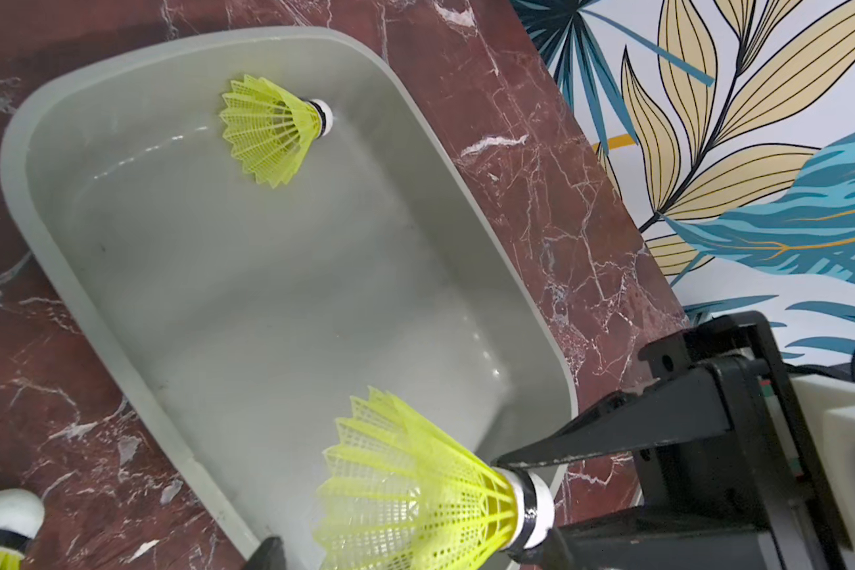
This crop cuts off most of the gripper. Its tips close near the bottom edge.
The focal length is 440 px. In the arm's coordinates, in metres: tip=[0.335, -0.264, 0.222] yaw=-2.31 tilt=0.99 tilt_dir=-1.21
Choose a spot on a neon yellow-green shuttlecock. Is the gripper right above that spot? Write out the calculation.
Neon yellow-green shuttlecock: pixel (274, 124)
Going straight down, the gripper lands at: (320, 533)
Error right in the image ≈ -0.003 m
Error up in the image ≈ 0.234 m
Image right, in the arm's axes = (cos(yaw), sin(yaw)) = (cos(-2.31), sin(-2.31)) = (-0.674, -0.739)
Image up, in the arm's axes = (-sin(yaw), cos(yaw)) = (0.739, -0.674)
Move = error right * image right + error up * image up = -0.003 * (-0.674, -0.739) + 0.234 * (0.739, -0.674) = (0.175, -0.155) m
New position = tip + move = (0.335, -0.264) + (0.175, -0.155) = (0.510, -0.419) m
Length of the move = sqrt(0.175^2 + (-0.155)^2) = 0.234 m
Lined up (within 0.02 m)? 0.234 >= 0.02, so no
